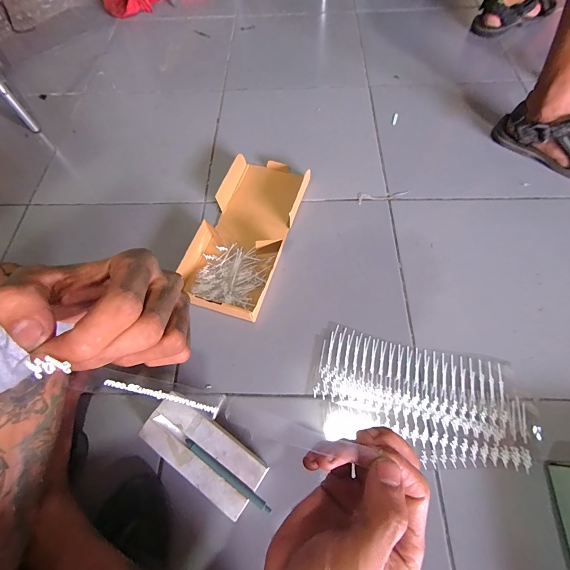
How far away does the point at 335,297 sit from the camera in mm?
553

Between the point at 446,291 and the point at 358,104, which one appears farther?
the point at 358,104

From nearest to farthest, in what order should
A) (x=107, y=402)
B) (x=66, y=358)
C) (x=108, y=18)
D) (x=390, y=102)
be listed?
(x=66, y=358) → (x=107, y=402) → (x=390, y=102) → (x=108, y=18)

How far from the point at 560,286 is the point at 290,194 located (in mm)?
534

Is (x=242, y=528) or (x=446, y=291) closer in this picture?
(x=242, y=528)

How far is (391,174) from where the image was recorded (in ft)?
2.158

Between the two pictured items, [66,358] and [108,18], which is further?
[108,18]

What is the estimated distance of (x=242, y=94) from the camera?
801mm

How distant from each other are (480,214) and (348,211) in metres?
0.269

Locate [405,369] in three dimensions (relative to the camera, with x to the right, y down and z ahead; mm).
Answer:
(199, 140, 484)

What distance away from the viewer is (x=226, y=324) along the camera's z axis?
541 millimetres

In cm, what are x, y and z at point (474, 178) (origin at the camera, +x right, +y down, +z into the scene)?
(41.5, -23.4, 64.2)

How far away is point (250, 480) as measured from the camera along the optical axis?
391 millimetres

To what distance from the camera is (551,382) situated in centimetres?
46.6

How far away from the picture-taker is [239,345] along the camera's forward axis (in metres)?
0.526

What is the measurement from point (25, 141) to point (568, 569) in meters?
1.309

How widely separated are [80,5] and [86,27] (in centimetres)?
12.6

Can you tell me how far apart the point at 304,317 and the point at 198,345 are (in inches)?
7.76

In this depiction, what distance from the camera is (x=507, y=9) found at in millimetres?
795

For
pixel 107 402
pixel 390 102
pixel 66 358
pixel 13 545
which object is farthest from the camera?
pixel 390 102

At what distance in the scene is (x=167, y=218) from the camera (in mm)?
656

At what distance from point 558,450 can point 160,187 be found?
87.0 cm

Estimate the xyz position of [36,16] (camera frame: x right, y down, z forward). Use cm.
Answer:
(-82.7, -89.3, 97.7)
